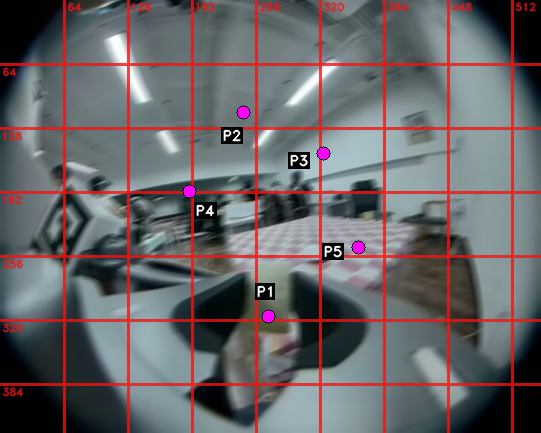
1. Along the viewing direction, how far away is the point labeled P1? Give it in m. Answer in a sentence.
The range from the camera to the point labeled P1 is 0.08 m.
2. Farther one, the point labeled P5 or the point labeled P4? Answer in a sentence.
Depth comparison of the point labeled P5 and the point labeled P4: the farther is the point labeled P4.
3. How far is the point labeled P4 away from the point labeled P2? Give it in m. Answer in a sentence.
The distance of the point labeled P4 from the point labeled P2 is about 4.09 m.
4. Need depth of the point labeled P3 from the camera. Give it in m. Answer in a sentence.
The point labeled P3 has a depth from the camera of 3.35 m.
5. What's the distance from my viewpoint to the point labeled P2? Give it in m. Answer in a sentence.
Seen from the camera, the point labeled P2 lies at a depth of 2.96 m.
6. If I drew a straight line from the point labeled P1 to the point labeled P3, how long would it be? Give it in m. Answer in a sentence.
The distance separating the point labeled P1 and the point labeled P3 is roughly 4.02 m.
